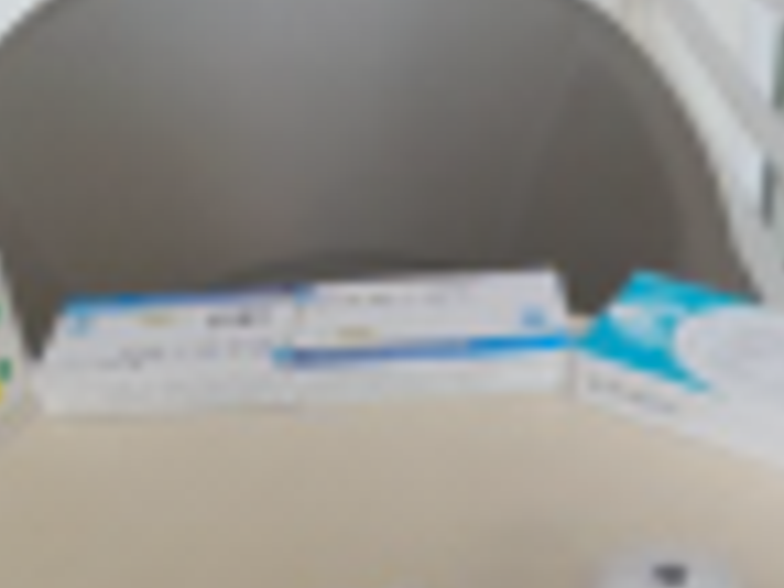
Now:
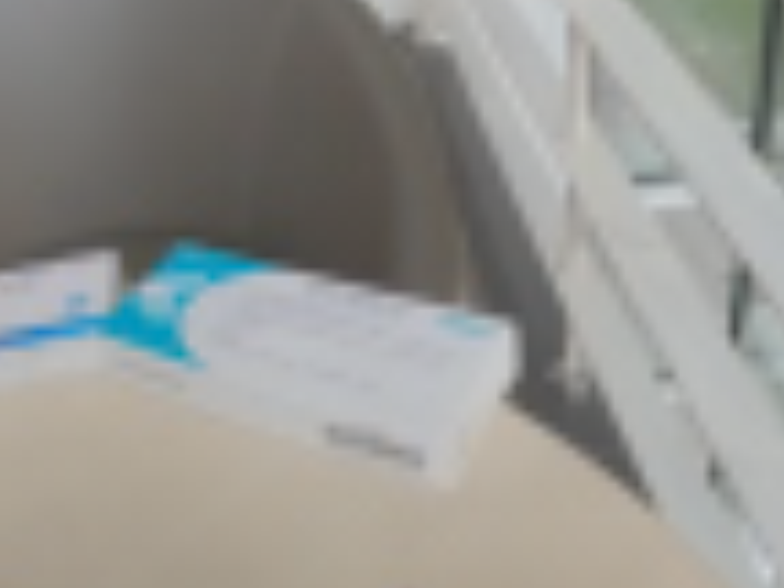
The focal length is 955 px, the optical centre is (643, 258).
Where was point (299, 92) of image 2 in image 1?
[580, 139]
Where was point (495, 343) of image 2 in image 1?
out of view
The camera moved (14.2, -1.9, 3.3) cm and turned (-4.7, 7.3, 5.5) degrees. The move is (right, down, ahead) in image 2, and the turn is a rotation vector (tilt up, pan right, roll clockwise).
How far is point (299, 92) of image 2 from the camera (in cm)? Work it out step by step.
Same point in image 1: (580, 139)
Lens distortion: too large to triangulate
Estimated depth ~ 88.9 cm
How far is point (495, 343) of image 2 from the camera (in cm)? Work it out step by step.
Same point in image 1: out of view, so can't triangulate
Estimated depth ~ 33.8 cm
